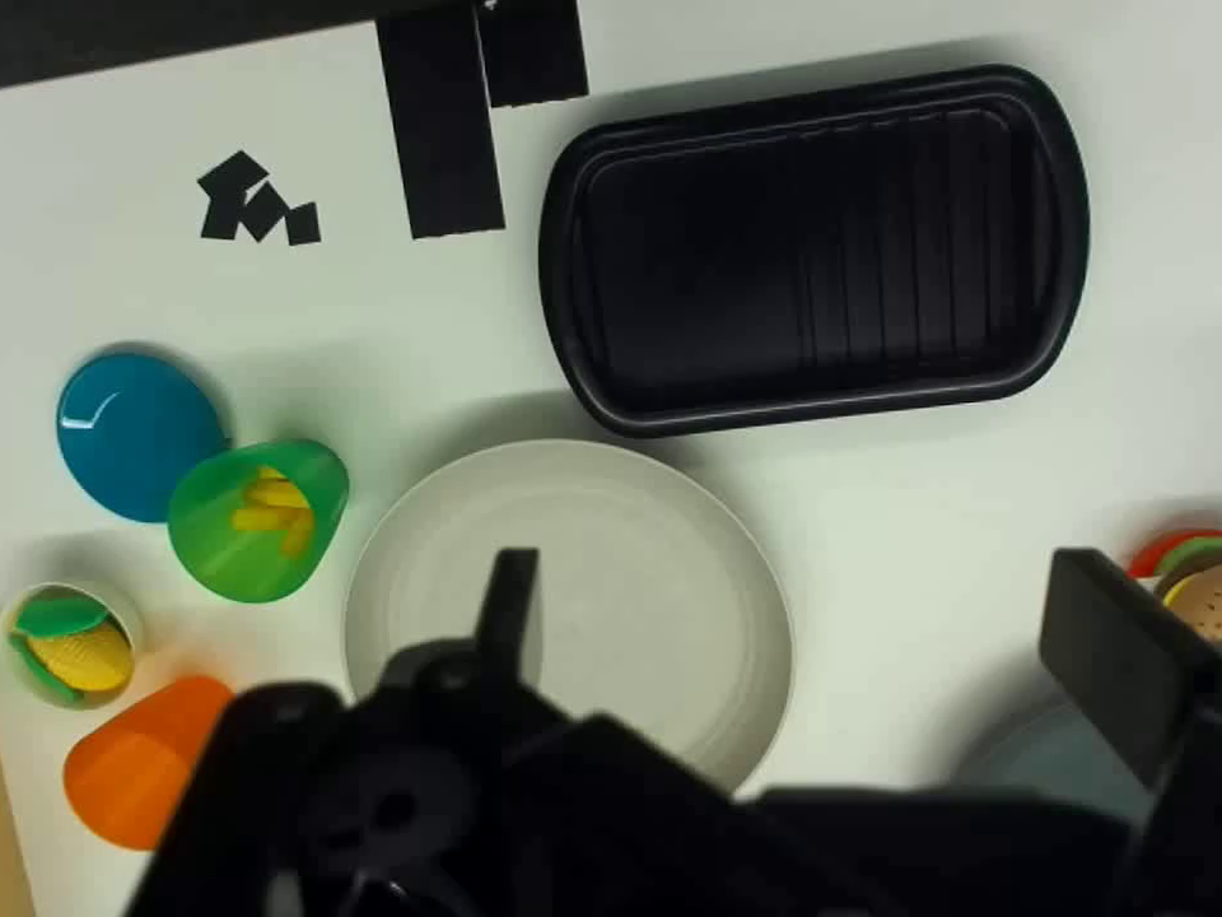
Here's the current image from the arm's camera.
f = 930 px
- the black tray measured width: 0.155 metres.
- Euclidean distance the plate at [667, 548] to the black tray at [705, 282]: 0.145 metres.
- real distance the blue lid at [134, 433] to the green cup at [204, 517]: 0.101 metres.
